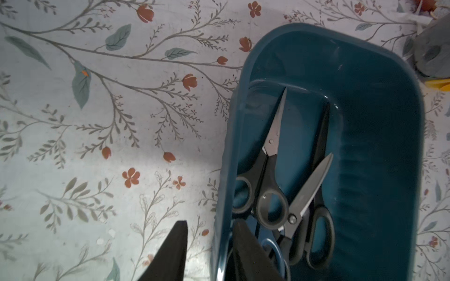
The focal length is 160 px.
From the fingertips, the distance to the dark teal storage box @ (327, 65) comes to 7 in.
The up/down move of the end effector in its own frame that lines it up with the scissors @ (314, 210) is 2 in down.
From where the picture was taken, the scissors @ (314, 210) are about 7 in away.
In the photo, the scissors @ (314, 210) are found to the right of the gripper.
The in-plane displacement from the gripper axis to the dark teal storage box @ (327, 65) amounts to 4 in right and 3 in up.
